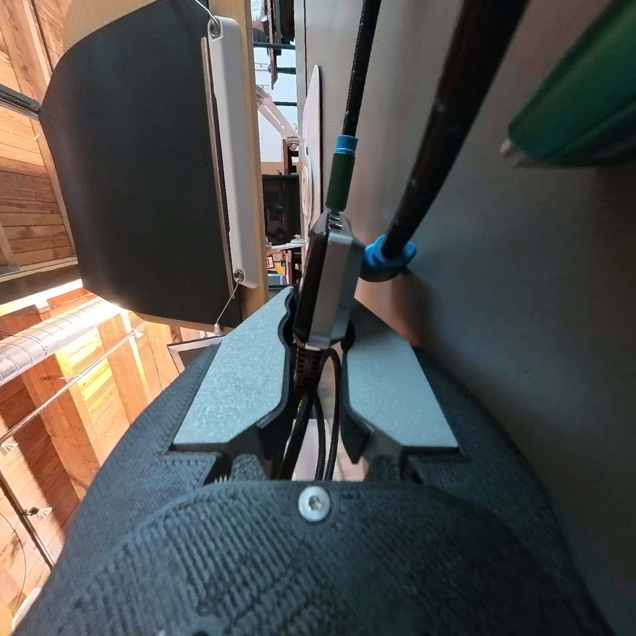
<question>The HDMI switch at x=328, y=275 vs the grey table at x=516, y=344, which is nearer the lens?</question>
<answer>The grey table</answer>
<question>If I'm looking through this camera, how far away is the blue collar at x=346, y=143? No need to be exact.</question>
<answer>Roughly 12 centimetres</answer>
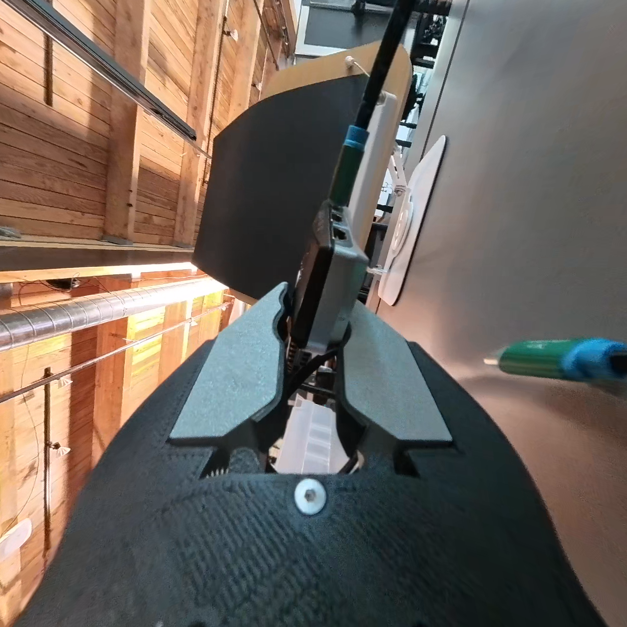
<question>The point at x=505, y=296 vs the point at x=414, y=369, which is nearer the lens?</question>
<answer>The point at x=414, y=369</answer>
<question>If I'm looking through this camera, how far away is the switch at x=334, y=271? No need to be exact.</question>
<answer>Roughly 8 centimetres</answer>
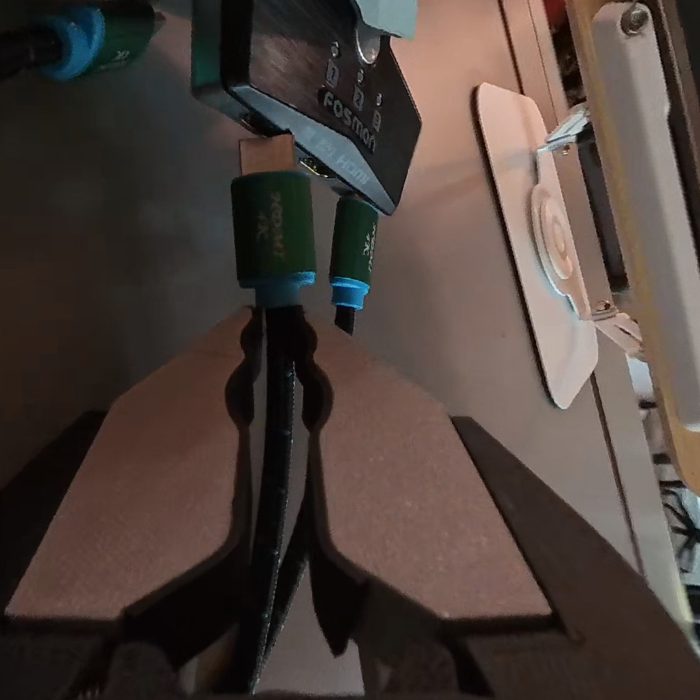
<question>The switch at x=291, y=57 vs the point at x=393, y=538, which is nearer the lens?</question>
<answer>The point at x=393, y=538</answer>
<question>If I'm looking through this camera, how far away is the point at x=304, y=193? No need to be exact.</question>
<answer>Roughly 14 centimetres</answer>
